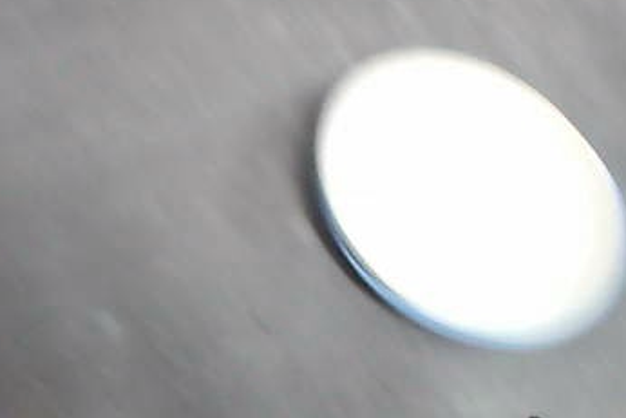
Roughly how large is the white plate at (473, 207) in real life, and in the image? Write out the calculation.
True size ~ 22.3 cm
Edges: (343, 77), (590, 324)
Apparent size = sqrt((590 - 343)**2 + (324 - 77)**2) = 349 px
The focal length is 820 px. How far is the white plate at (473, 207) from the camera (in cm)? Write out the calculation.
Distance from the camera = focal length * true size / apparent size = 820 * 22.3 / 349 = 52.4 cm
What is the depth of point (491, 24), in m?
0.630
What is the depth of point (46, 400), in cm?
40.9
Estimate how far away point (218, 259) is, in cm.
47.1
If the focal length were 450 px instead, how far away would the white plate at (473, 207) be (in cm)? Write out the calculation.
Distance from the camera = focal length * true size / apparent size = 450 * 22.3 / 349 = 28.8 cm
